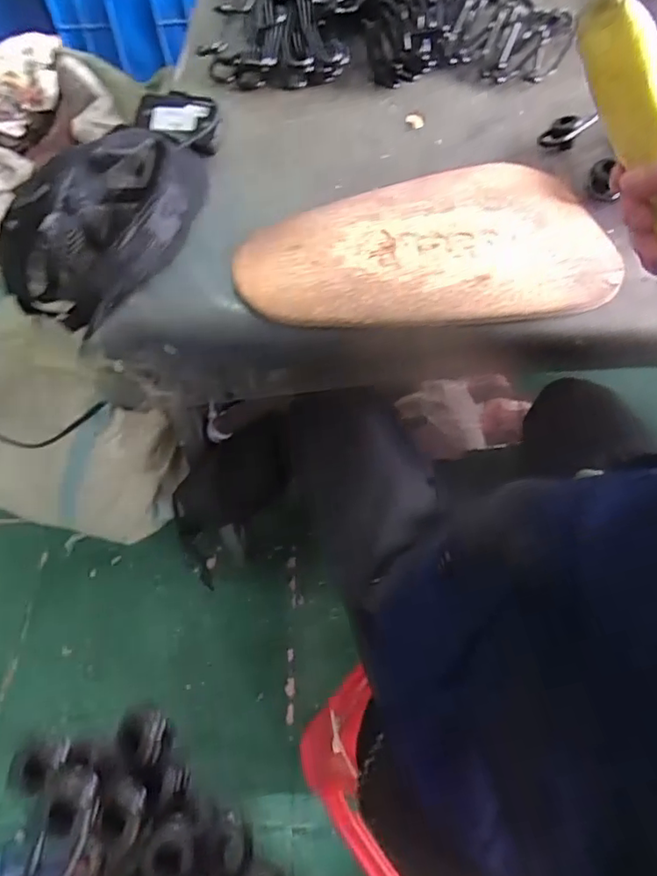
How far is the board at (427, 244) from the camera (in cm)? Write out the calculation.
Endpoints: (231, 271), (615, 243)
True span ≈ 36.7 cm
Apparent span = √((615 - 231)² + (271 - 243)²) = 385 px
Focal length ≈ 580 px
Depth = focal length × true span / apparent span = 580 × 36.7 / 385 = 55.3 cm
